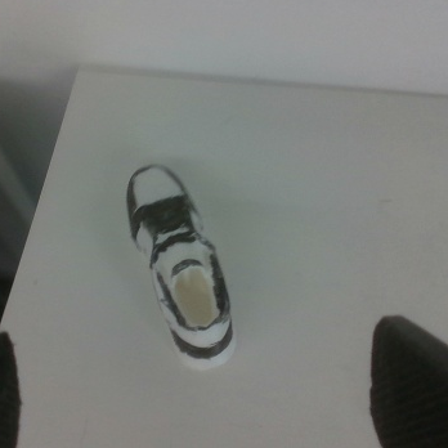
### Point to the shoe.
(x=182, y=281)

